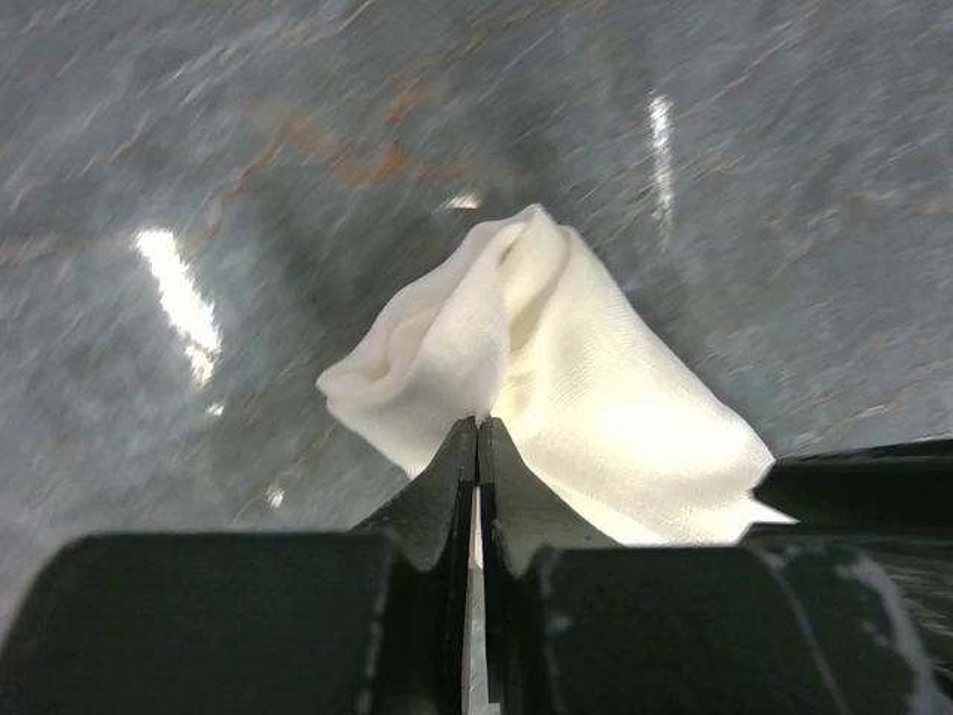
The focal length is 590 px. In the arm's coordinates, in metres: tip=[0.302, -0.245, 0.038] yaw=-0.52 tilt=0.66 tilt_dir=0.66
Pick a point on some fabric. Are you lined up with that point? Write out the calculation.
Fabric: at (521, 331)
Going straight down, the gripper lands at: (452, 396)
Gap right in the image ≈ 0.019 m
Gap up in the image ≈ 0.020 m
Image right, in the arm's axes = (cos(yaw), sin(yaw)) = (cos(-0.52), sin(-0.52)) = (0.868, -0.497)
Image up, in the arm's axes = (-sin(yaw), cos(yaw)) = (0.497, 0.868)
Move = gap right * image right + gap up * image up = 0.019 * (0.868, -0.497) + 0.020 * (0.497, 0.868) = (0.026, 0.008) m
Target = tip + move = (0.302, -0.245) + (0.026, 0.008) = (0.328, -0.237) m
Distance to move = sqrt(0.026^2 + 0.008^2) = 0.027 m
Lined up (within 0.02 m)? 0.027 >= 0.02, so no
